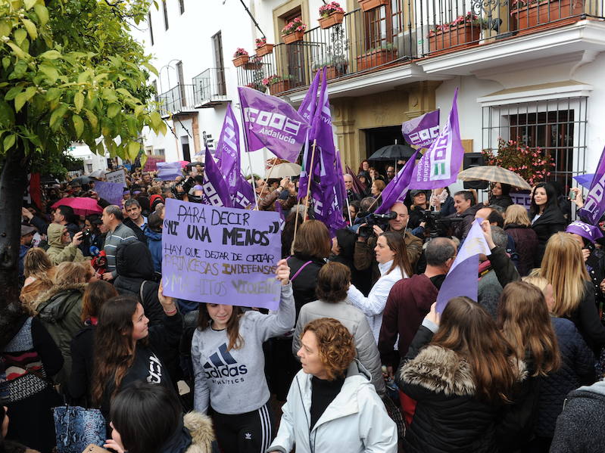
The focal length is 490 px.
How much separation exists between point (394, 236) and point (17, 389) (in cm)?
284

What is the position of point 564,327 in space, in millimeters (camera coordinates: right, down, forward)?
(1513, 582, 2855)

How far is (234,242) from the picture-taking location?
9.94 ft

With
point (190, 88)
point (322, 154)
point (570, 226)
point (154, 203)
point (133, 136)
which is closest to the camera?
point (133, 136)

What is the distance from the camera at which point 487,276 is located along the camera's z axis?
366 centimetres

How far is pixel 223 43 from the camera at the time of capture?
18725 millimetres

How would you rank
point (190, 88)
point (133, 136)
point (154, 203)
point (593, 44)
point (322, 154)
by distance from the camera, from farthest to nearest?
point (190, 88) > point (154, 203) > point (593, 44) > point (322, 154) > point (133, 136)

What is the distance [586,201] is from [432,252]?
232cm

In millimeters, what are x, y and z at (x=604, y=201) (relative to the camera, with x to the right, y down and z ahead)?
(2786, -231, 4563)

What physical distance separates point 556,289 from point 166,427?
2.72 meters

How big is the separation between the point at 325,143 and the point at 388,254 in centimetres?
206

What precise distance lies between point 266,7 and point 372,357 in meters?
14.2

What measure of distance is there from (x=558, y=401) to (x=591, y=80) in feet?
20.9

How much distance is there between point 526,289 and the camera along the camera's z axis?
8.84ft

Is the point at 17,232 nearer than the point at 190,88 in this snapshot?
Yes

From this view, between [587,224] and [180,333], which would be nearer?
[180,333]

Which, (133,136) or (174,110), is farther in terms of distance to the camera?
(174,110)

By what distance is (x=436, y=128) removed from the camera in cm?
676

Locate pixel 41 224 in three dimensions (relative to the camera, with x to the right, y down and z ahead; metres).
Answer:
(-4.18, -0.02, 7.84)

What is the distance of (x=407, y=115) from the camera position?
1056cm

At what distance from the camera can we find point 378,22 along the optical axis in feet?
36.8

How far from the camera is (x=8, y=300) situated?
2513 mm

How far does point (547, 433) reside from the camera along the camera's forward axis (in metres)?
2.81
